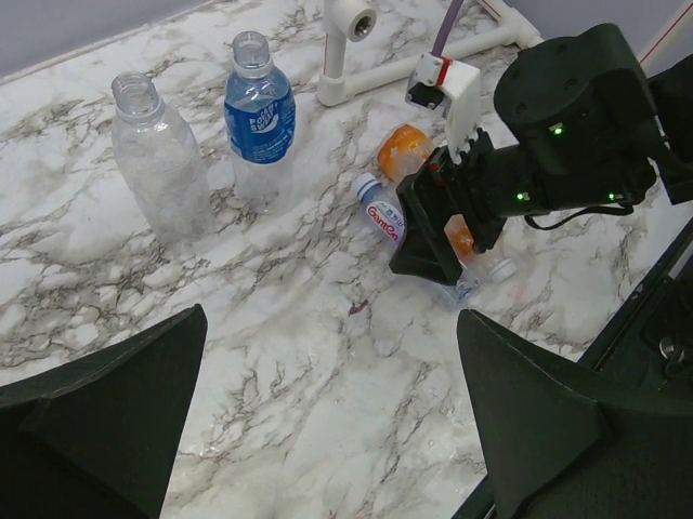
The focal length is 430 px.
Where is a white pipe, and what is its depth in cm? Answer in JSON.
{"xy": [667, 32], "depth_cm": 51.6}
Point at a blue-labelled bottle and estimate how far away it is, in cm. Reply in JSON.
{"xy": [258, 103], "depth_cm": 35.3}
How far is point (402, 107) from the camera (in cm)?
60.3
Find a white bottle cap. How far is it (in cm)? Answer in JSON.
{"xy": [366, 181], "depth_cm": 49.2}
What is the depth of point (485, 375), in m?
0.120
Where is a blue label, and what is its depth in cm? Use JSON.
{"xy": [261, 135], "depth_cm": 37.4}
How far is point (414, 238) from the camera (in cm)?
36.5
